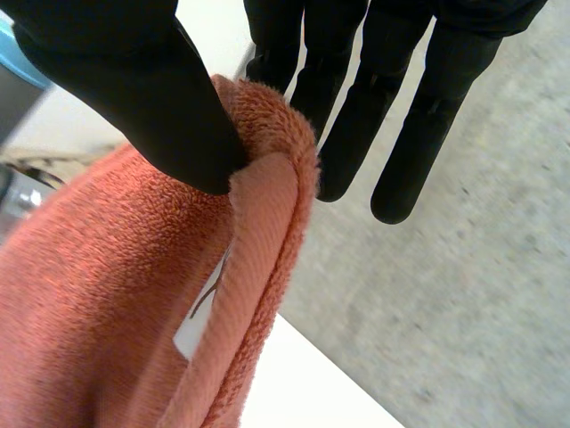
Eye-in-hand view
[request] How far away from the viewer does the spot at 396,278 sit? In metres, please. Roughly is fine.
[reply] Maybe 0.69m.
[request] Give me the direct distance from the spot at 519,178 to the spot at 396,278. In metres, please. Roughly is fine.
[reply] Close to 0.28m.
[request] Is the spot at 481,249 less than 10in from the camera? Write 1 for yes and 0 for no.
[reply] 0
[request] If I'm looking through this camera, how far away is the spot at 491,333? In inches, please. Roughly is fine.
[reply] That's 23in.
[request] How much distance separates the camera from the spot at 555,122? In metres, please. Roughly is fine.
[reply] Roughly 0.58m.
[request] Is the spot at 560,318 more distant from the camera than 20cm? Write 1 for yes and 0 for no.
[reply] 1
